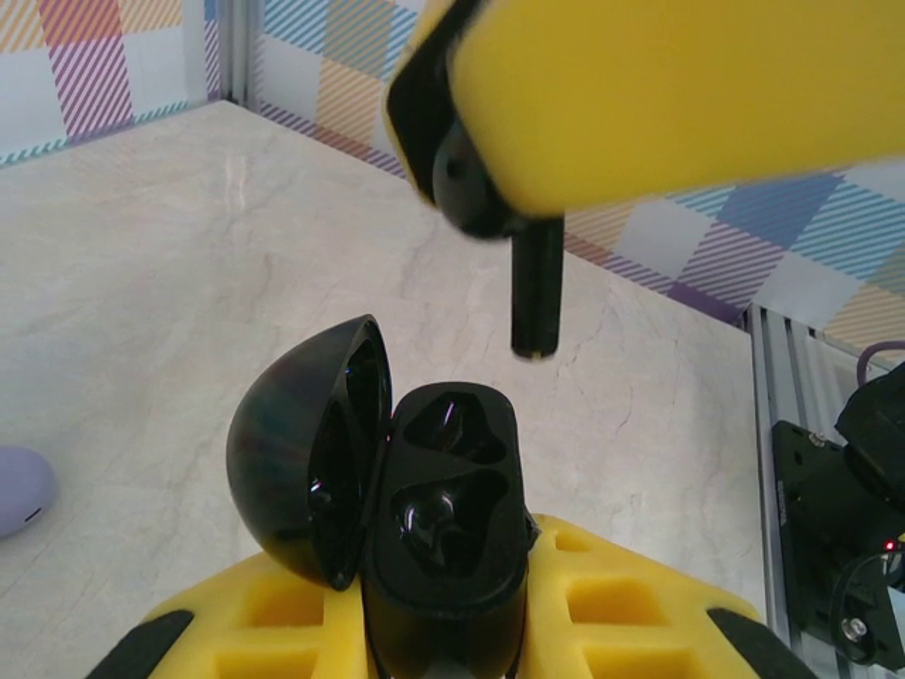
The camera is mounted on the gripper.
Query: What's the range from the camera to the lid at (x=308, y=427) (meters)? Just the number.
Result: 0.064
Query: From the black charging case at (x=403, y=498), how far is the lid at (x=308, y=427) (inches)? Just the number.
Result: 0.7
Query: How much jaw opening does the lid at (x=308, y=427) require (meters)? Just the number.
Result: 0.021
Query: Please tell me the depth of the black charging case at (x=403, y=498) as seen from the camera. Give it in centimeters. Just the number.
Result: 7.3
